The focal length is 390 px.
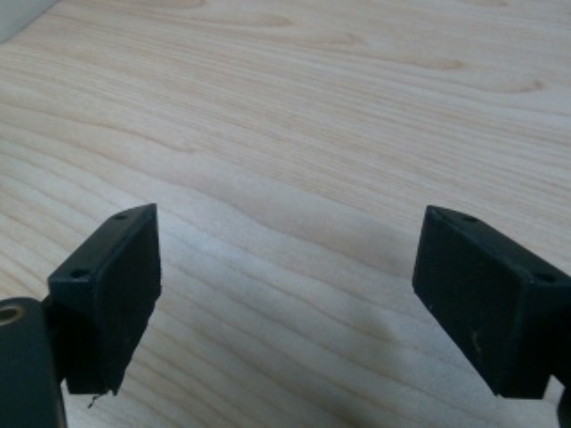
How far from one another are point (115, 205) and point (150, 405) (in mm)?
71

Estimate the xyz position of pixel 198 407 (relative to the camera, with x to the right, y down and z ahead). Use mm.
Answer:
(-24, 54, 107)

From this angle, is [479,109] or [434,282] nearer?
[434,282]

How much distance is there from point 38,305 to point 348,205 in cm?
10.6

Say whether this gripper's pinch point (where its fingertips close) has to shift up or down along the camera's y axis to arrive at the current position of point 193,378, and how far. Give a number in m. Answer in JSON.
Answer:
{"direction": "down", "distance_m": 0.041}

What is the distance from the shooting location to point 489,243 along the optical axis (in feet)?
0.255

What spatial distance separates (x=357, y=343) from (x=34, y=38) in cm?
21.3

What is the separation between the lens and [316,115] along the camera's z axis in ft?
0.546

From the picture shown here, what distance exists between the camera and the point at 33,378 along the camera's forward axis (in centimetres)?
4.6

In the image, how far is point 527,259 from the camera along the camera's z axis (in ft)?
0.236

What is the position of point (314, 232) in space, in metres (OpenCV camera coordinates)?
(0.010, 0.007, 0.137)

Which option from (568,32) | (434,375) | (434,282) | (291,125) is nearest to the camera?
(434,282)

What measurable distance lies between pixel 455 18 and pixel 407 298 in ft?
0.512

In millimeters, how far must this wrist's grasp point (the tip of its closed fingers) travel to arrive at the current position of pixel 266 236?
23

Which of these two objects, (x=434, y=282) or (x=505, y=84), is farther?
(x=505, y=84)

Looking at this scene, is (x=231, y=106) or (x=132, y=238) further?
(x=231, y=106)

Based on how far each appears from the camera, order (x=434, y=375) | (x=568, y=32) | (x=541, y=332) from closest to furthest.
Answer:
1. (x=541, y=332)
2. (x=434, y=375)
3. (x=568, y=32)

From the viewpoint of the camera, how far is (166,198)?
14.2cm

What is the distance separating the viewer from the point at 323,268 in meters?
0.130

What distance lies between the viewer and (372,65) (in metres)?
0.184

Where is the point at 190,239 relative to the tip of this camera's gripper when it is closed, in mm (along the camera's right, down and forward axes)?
(-32, 3, 21)

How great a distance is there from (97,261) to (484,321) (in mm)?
71

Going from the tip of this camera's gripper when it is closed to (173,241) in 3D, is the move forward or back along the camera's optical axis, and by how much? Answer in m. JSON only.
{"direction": "forward", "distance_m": 0.020}

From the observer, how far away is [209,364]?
11.3cm

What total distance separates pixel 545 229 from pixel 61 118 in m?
0.194

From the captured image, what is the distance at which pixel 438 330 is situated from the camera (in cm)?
12.2

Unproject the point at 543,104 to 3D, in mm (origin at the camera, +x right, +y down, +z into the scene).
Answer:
(108, -46, 174)
